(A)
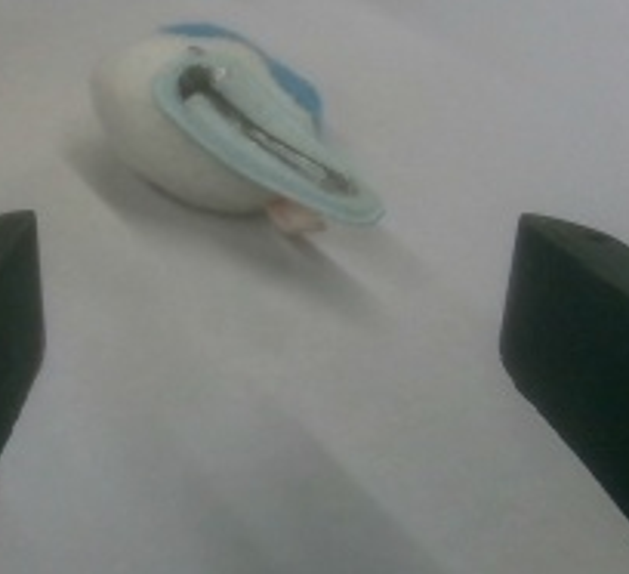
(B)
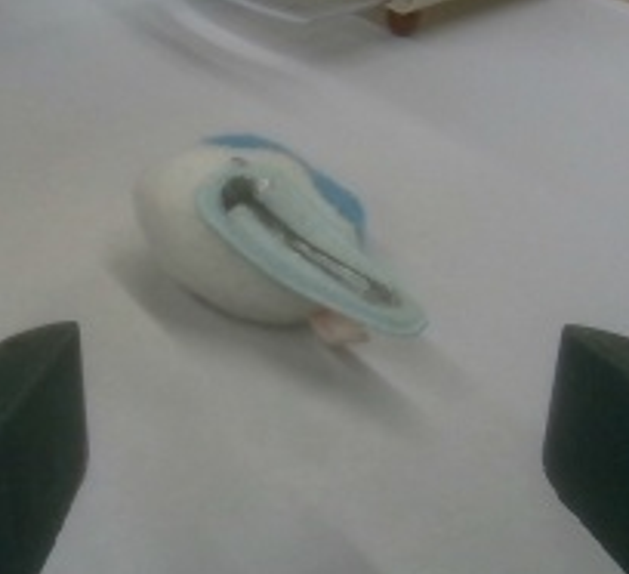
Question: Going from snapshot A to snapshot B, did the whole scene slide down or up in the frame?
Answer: Down

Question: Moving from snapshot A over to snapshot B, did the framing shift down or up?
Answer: Up

